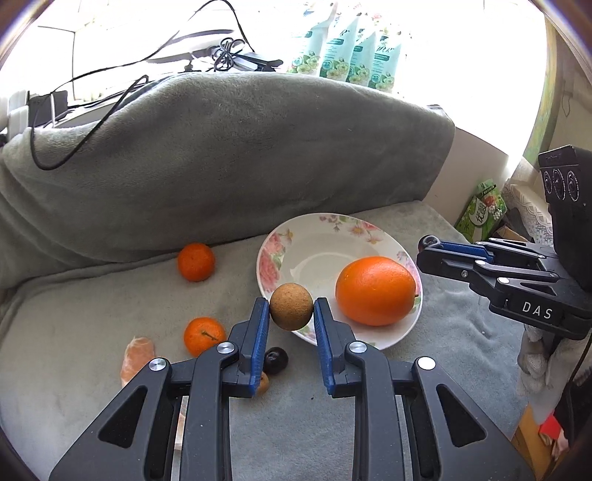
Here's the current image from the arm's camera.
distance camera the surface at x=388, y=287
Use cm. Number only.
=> 17.3
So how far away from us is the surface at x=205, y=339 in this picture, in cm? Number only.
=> 15.9
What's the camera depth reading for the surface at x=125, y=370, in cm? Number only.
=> 12.7
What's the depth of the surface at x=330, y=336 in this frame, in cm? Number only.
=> 8.6
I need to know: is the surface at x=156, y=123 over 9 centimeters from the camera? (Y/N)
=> Y.
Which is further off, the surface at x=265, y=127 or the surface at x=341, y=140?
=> surface at x=341, y=140
